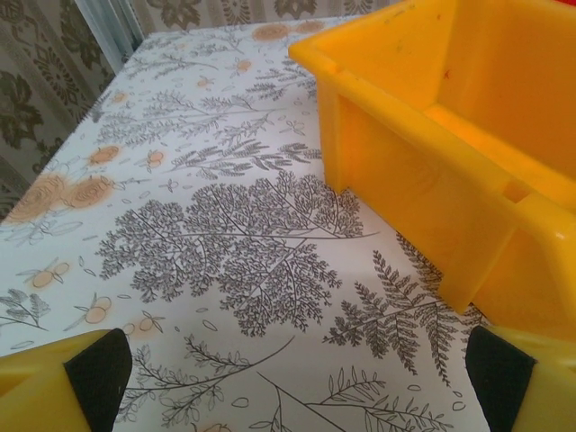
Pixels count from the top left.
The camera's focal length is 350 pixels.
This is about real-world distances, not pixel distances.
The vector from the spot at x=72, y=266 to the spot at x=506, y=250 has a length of 0.22 meters.
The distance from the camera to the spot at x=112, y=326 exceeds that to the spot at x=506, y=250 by 0.06 meters.
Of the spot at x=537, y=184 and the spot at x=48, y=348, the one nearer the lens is the spot at x=48, y=348.
